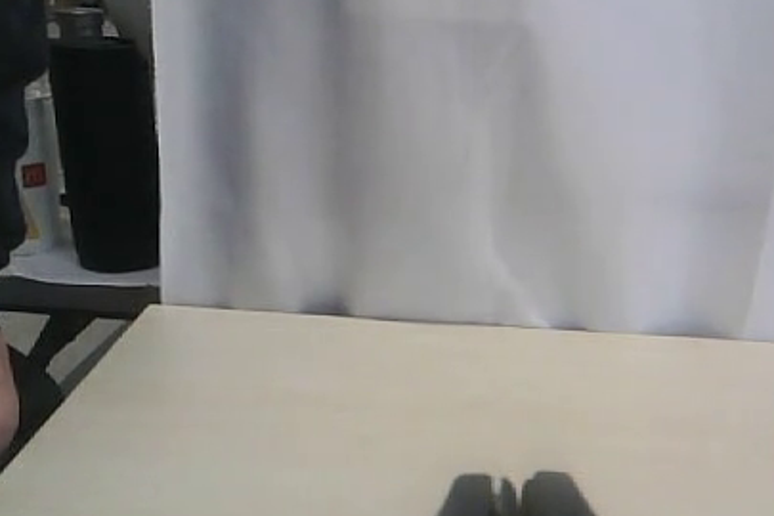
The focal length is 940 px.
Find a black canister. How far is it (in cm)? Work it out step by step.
Position in the image: (100, 75)
Edges: (98, 39), (114, 271)
Size in the image = sqrt((114 - 98)**2 + (271 - 39)**2) = 233 px
Actual size ~ 20.1 cm
Distance = focal length * actual size / size in the image = 940 * 20.1 / 233 = 81.1 cm
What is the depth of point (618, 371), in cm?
63.5
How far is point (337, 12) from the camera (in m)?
0.593
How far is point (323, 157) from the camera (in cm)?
63.4
